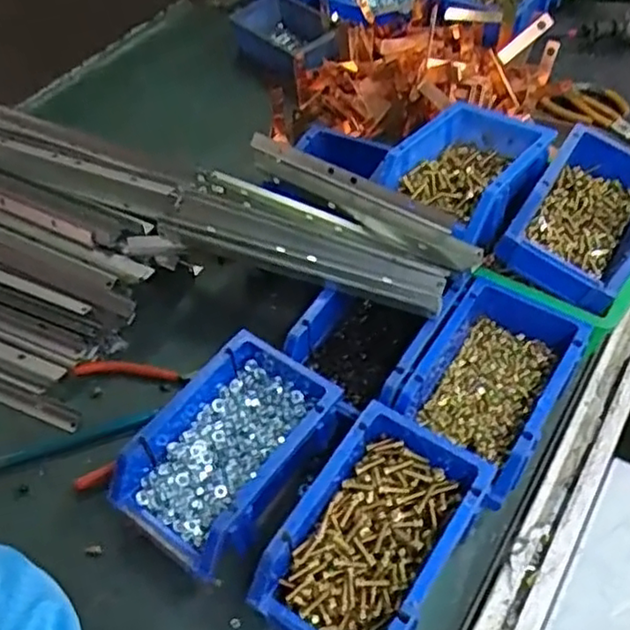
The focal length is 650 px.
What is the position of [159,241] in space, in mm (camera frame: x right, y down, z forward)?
(-142, -67, 596)

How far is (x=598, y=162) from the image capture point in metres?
0.610

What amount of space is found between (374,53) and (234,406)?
53.7 cm

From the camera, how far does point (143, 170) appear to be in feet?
2.167

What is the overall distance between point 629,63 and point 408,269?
2.013 ft

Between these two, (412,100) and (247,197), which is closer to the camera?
(247,197)

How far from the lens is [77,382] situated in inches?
22.76

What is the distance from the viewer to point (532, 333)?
1.794 ft

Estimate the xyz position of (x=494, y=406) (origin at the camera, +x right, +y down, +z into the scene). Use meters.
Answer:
(0.142, 0.072, 0.518)

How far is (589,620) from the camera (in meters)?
0.469

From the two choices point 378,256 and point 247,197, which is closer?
point 378,256

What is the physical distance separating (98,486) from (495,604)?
0.313 metres

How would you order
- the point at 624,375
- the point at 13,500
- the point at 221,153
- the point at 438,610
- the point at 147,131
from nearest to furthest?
1. the point at 438,610
2. the point at 13,500
3. the point at 624,375
4. the point at 221,153
5. the point at 147,131

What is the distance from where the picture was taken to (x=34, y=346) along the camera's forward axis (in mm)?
589

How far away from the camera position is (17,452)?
53.5cm

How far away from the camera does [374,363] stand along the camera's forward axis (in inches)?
22.32

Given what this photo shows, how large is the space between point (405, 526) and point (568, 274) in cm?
23.2

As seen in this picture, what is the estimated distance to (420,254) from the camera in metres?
0.539

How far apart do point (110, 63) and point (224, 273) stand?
0.428 m

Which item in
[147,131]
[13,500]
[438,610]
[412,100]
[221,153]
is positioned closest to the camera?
[438,610]

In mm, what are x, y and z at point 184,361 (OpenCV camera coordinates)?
(-130, 46, 650)

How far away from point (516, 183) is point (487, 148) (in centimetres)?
8.3

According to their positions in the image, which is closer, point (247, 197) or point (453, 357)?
point (453, 357)
